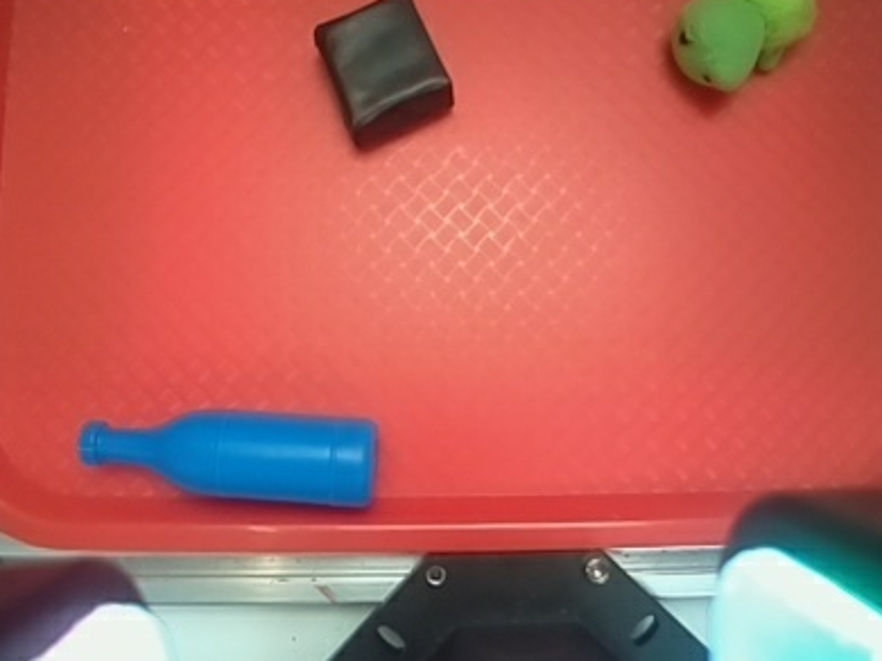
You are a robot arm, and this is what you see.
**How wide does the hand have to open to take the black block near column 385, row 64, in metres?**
Around 0.041 m.

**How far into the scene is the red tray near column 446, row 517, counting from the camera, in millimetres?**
Around 281 mm.

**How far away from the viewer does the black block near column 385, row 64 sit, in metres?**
Around 0.283 m.

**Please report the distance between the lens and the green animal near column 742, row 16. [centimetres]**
Around 27.9 cm.

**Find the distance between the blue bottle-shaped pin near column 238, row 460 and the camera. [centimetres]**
Around 27.0 cm.

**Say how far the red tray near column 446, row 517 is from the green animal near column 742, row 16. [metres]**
Around 0.221 m.

